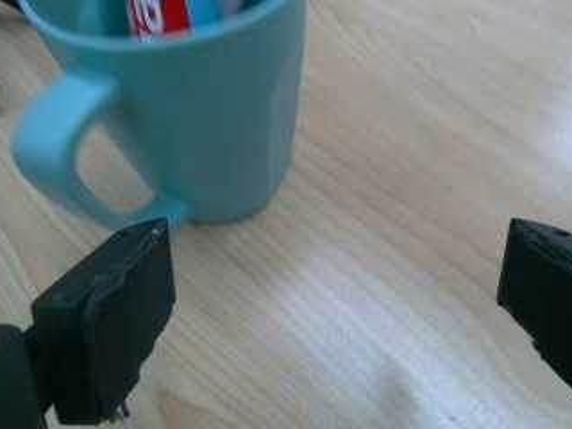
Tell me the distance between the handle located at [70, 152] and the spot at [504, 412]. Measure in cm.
16.9 cm
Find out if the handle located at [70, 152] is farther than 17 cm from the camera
no
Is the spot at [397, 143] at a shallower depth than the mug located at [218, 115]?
no
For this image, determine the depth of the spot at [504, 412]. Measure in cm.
14.0 cm
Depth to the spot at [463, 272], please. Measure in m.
0.169 m
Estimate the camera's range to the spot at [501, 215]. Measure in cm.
18.3 cm
